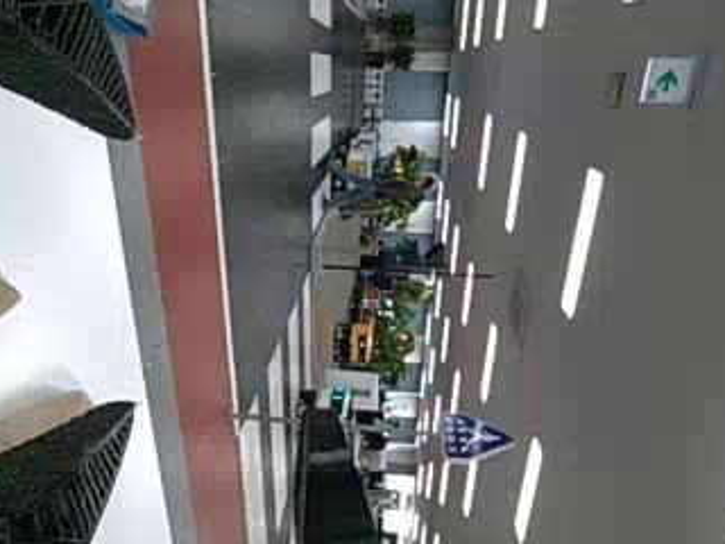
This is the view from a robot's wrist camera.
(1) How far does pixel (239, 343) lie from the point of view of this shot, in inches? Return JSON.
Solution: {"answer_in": 147.3}
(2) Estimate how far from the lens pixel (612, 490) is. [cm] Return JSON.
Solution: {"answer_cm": 345.3}
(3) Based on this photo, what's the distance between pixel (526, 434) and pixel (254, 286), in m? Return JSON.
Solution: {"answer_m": 3.427}
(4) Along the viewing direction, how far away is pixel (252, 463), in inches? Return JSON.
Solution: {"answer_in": 171.4}
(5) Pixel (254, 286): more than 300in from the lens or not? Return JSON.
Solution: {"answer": false}
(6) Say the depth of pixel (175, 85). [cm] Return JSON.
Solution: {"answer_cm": 239.4}
